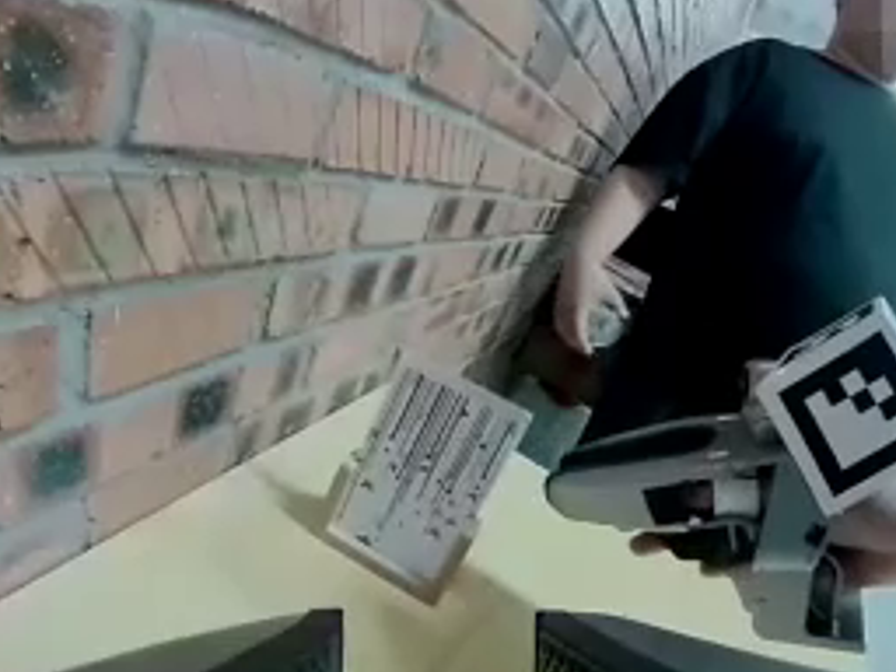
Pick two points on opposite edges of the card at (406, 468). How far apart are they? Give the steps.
Actual size ≈ 9.2 cm
Endpoints: (361, 444), (485, 510)
Size in pixels = √((485 − 361)² + (510 − 444)²) = 140 px
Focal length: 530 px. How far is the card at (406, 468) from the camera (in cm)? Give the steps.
Depth = focal length × actual size ÷ size in pixels = 530 × 9.2 ÷ 140 = 34.8 cm
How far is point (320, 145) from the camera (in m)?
0.279
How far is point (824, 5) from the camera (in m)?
2.634
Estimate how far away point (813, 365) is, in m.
0.188
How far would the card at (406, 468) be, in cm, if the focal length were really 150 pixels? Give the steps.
Depth = focal length × actual size ÷ size in pixels = 150 × 9.2 ÷ 140 = 9.9 cm
